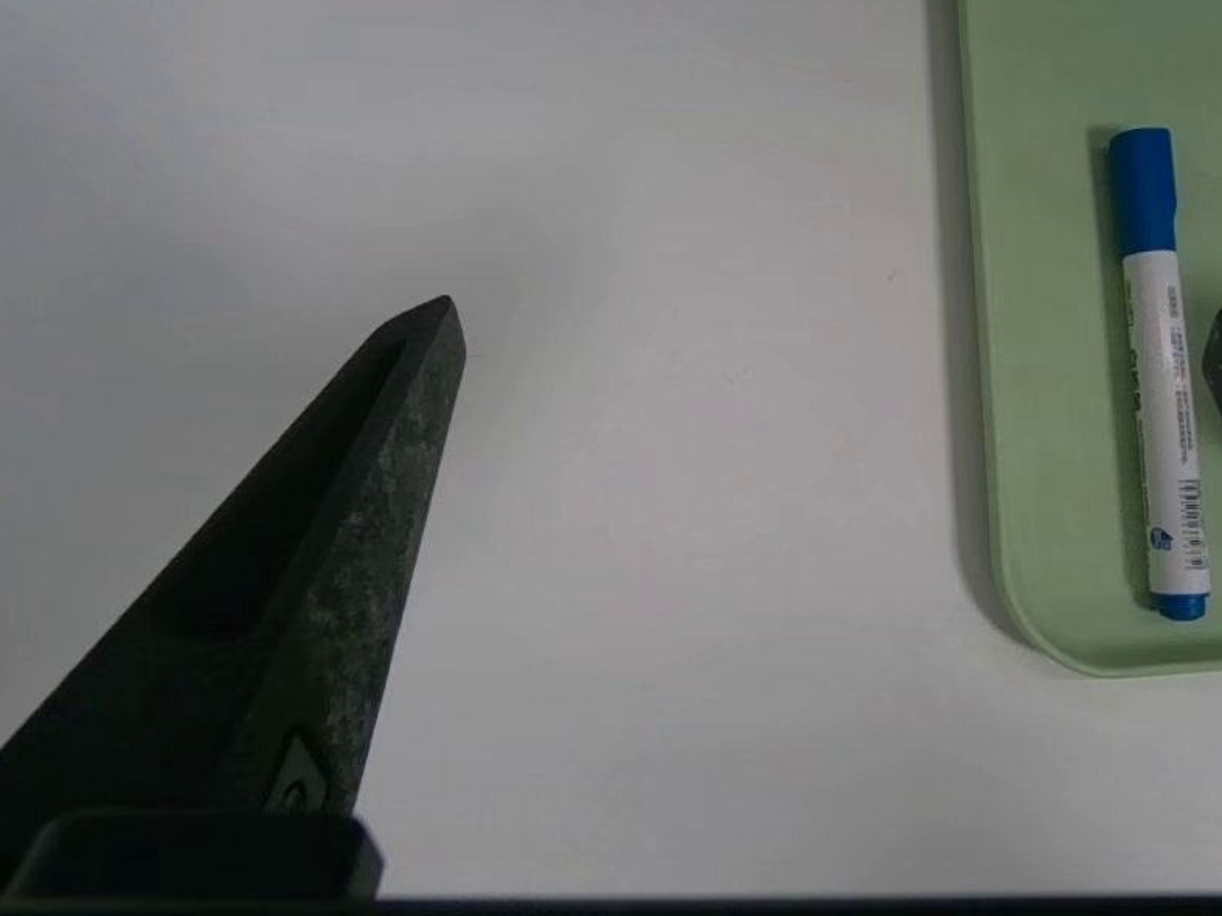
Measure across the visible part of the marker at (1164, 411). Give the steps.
Real size ≈ 14.4 cm
Endpoints: (1138, 128), (1184, 620)
Size in the image = √((1184 - 1138)² + (620 - 128)²) = 494 px
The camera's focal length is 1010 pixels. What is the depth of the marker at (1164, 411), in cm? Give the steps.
Depth = focal length · real size / size in the image = 1010 · 14.4 / 494 = 29.4 cm
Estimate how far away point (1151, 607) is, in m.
0.294
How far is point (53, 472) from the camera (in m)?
0.254
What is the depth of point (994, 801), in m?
0.280
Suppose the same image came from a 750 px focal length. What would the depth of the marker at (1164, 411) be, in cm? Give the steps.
Depth = focal length · real size / size in the image = 750 · 14.4 / 494 = 21.9 cm
